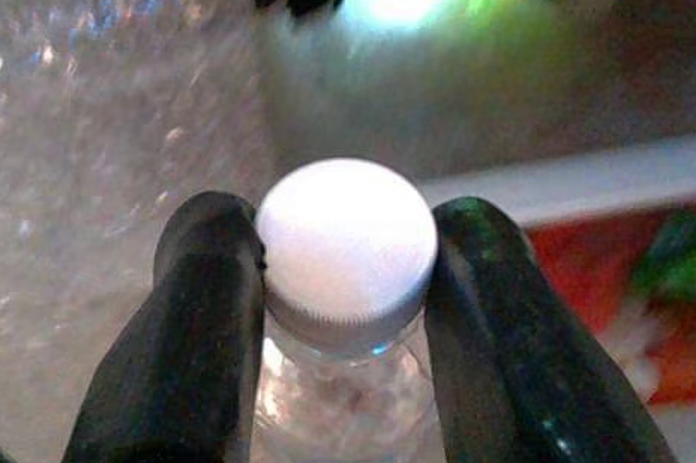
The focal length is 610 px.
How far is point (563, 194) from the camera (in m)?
0.307
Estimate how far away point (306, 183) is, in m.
0.096
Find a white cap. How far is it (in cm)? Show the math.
Pixel: (345, 227)
Edge pixels: (335, 159), (364, 350)
Apparent size = √((364 − 335)² + (350 − 159)²) = 193 px
Actual size ≈ 3.0 cm
Distance from the camera = focal length × actual size / apparent size = 610 × 3.0 / 193 = 9.5 cm
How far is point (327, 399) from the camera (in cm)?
11.4
